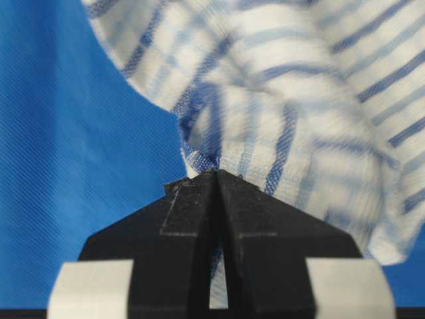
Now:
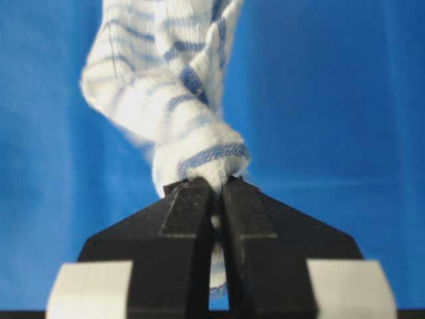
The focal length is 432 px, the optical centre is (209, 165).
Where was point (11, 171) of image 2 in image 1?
out of view
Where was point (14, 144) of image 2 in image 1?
out of view
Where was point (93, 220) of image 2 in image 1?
[28, 280]
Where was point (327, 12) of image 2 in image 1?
out of view
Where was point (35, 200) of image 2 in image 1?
out of view
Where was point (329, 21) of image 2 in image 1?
out of view
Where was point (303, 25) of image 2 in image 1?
out of view
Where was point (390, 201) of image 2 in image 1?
out of view
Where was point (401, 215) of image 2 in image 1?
out of view
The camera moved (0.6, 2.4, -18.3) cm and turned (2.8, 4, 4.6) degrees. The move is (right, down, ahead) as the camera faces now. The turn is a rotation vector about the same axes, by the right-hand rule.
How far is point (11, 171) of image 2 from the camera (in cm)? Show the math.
In image 1: out of view, so can't triangulate
Depth by eye: about 37.4 cm
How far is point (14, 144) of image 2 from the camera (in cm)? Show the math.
In image 1: out of view, so can't triangulate
Depth by eye: about 37.6 cm
